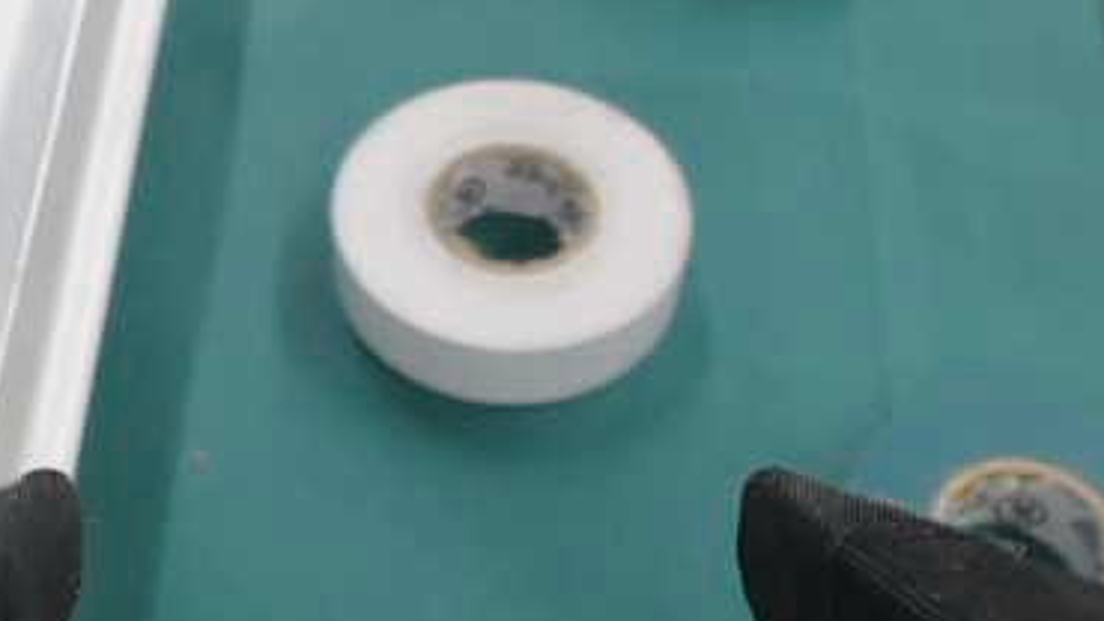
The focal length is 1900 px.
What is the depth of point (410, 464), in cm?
38.6
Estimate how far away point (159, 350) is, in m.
0.402
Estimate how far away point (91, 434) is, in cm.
38.8
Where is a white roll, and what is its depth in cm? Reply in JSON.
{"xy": [511, 219], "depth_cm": 41.9}
